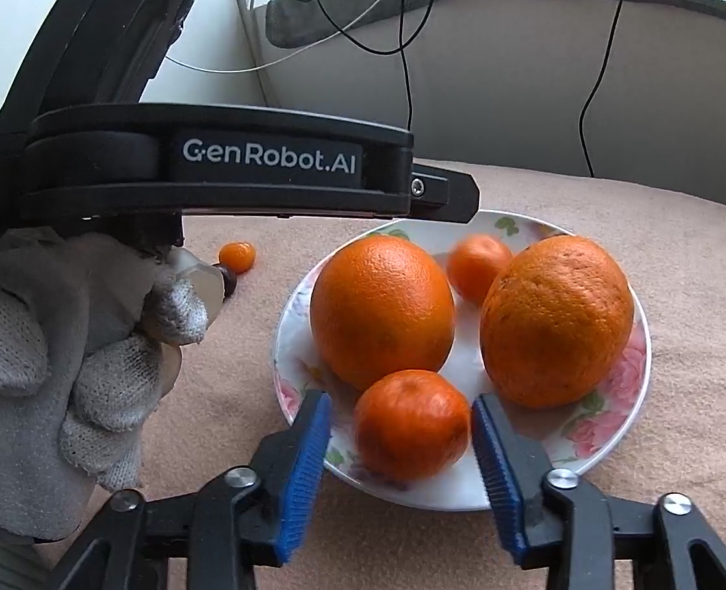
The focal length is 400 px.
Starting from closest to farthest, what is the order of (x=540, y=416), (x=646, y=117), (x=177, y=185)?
1. (x=177, y=185)
2. (x=540, y=416)
3. (x=646, y=117)

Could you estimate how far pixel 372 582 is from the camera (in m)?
0.126

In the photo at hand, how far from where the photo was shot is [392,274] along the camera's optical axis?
0.159 metres

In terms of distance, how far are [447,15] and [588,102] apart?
0.189m

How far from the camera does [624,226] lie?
0.246 meters

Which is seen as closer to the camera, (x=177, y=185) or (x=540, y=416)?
(x=177, y=185)

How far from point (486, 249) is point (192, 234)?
281mm

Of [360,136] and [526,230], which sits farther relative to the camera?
[526,230]

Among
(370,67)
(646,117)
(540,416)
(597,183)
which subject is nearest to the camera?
(540,416)

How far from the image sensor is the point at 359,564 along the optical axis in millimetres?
133

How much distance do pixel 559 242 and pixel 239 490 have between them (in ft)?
0.456

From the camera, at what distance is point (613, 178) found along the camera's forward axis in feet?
1.297

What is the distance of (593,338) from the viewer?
11.9cm

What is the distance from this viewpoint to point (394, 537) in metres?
0.139

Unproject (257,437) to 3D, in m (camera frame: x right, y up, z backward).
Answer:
(-0.054, -0.071, -0.188)

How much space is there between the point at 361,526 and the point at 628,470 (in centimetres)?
11.7

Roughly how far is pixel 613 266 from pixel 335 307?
0.112 meters

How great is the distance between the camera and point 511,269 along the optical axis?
15.5cm

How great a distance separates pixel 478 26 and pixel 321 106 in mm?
268

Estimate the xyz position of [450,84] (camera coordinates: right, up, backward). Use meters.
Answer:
(0.101, 0.258, -0.431)

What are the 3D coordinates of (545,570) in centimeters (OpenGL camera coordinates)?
(6.7, -10.5, -11.3)

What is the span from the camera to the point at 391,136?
0.080 m
